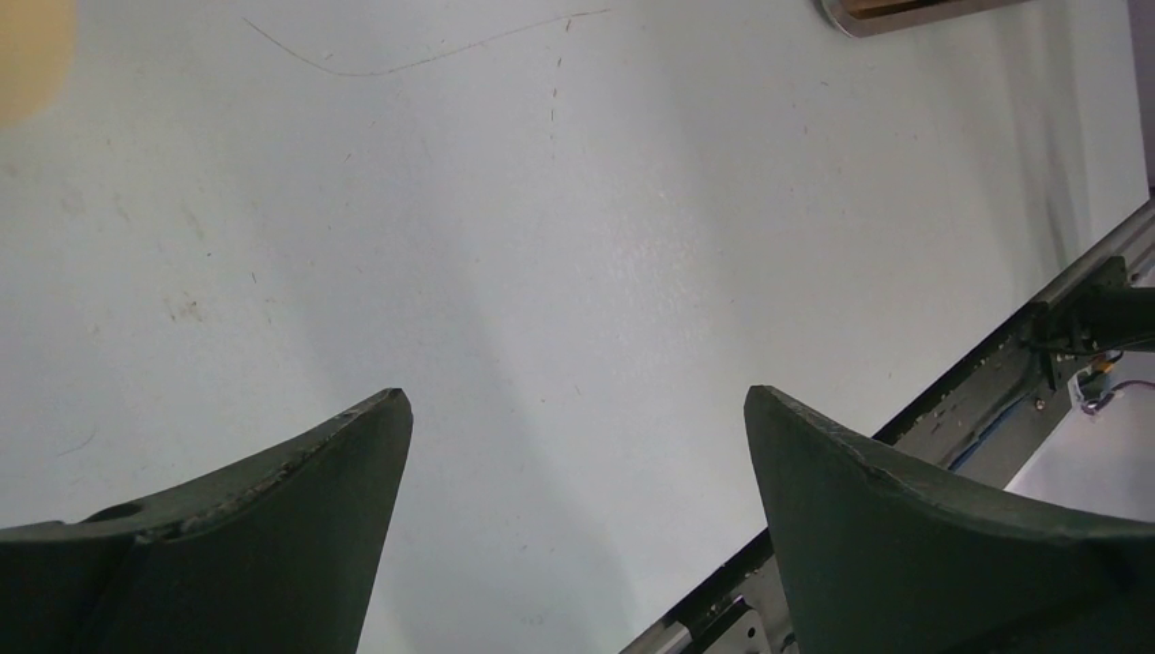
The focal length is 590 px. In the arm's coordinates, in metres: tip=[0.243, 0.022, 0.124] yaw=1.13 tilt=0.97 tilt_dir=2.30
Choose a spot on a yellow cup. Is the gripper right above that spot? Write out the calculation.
Yellow cup: at (30, 67)
Going straight down, the gripper lands at: (441, 371)
Offset right in the picture: about -0.132 m
Offset up in the picture: about 0.101 m
Picture right, in the arm's axes = (cos(yaw), sin(yaw)) = (cos(1.13), sin(1.13)) = (0.427, 0.904)
Picture up, in the arm's axes = (-sin(yaw), cos(yaw)) = (-0.904, 0.427)
Move = offset right * picture right + offset up * picture up = -0.132 * (0.427, 0.904) + 0.101 * (-0.904, 0.427) = (-0.148, -0.076) m
New position = tip + move = (0.243, 0.022) + (-0.148, -0.076) = (0.095, -0.054) m
Length of the move = sqrt((-0.148)^2 + (-0.076)^2) = 0.166 m
Lined up (within 0.02 m)? 0.166 >= 0.02, so no
